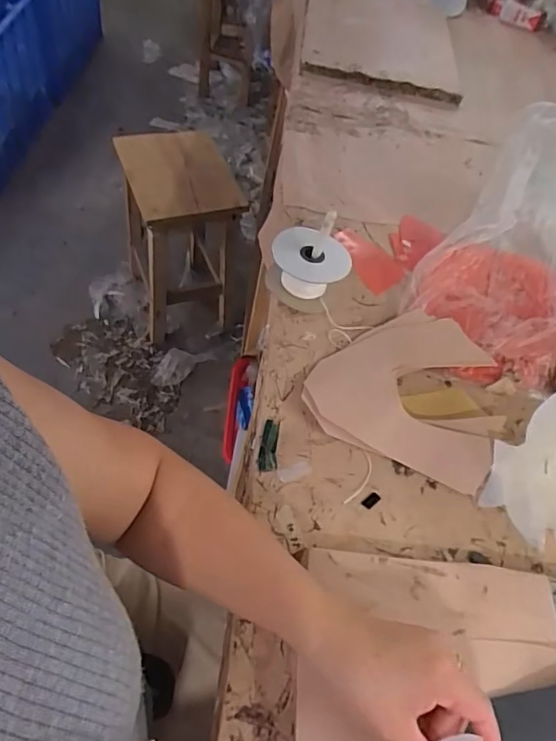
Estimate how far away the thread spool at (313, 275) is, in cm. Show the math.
Edges: (332, 236), (281, 302)
Actual span ≈ 9.8 cm
Span in the image = √((332 - 281)² + (302 - 236)²) = 83 px
Focal length ≈ 540 px
Depth = focal length · actual span / span in the image = 540 · 9.8 / 83 = 63.8 cm
